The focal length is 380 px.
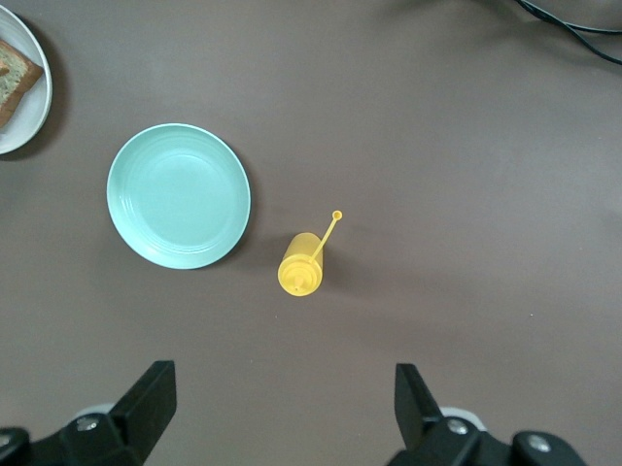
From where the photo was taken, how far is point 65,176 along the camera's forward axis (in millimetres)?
536

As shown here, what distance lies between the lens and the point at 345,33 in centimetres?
49.3

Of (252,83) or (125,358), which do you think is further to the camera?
(125,358)

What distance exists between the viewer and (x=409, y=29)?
49.0 centimetres

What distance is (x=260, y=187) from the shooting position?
531 mm

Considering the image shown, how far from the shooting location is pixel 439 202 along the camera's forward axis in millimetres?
529

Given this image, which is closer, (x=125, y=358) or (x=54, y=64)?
(x=54, y=64)

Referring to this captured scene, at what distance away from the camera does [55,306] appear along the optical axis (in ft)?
1.875

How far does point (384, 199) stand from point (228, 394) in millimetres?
386

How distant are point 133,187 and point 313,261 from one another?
29.4 centimetres

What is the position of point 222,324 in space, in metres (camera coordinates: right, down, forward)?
(-0.138, 0.137, 0.570)

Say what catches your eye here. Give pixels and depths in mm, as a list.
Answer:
- mustard bottle (300,267): 398 mm

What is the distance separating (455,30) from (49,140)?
57.8 cm

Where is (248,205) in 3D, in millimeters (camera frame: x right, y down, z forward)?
(-88, -40, 509)

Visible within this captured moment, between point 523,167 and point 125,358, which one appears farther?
point 125,358

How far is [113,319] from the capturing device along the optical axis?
57.3cm

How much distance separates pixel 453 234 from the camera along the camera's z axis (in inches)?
21.11

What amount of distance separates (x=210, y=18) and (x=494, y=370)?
2.131 feet
